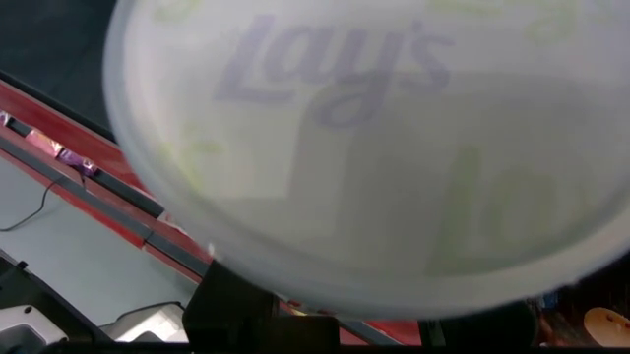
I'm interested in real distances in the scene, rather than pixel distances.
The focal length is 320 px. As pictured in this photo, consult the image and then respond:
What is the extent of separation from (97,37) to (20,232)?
1.180m

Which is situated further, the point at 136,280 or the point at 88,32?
the point at 136,280

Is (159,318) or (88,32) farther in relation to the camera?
(159,318)

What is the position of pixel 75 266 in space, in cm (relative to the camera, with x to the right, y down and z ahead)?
(-82.3, 31.1, 112.4)

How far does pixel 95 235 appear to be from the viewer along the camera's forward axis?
1165 millimetres

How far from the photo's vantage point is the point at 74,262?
1130 millimetres

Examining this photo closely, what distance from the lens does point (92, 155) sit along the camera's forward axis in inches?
13.14

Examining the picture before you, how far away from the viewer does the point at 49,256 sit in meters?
1.142

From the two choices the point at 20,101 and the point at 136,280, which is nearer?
the point at 20,101

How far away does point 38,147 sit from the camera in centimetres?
81.5

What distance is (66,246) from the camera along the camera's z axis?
1153mm

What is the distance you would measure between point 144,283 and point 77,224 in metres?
0.355

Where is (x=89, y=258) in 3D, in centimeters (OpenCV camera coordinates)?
(-78.3, 28.3, 113.5)

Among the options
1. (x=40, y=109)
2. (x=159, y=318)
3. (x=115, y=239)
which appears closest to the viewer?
(x=40, y=109)

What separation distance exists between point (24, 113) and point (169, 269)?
33.76 inches

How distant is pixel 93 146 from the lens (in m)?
0.327

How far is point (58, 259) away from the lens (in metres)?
1.137

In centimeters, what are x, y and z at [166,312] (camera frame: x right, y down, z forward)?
(-42.3, 39.2, 94.1)

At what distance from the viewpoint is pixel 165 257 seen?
1088 mm

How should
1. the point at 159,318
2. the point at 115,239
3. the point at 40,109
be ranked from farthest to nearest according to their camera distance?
the point at 115,239 > the point at 159,318 > the point at 40,109

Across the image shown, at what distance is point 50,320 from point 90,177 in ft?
1.603

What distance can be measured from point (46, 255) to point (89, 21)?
3.573 feet

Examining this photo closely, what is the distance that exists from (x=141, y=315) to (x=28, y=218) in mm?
659
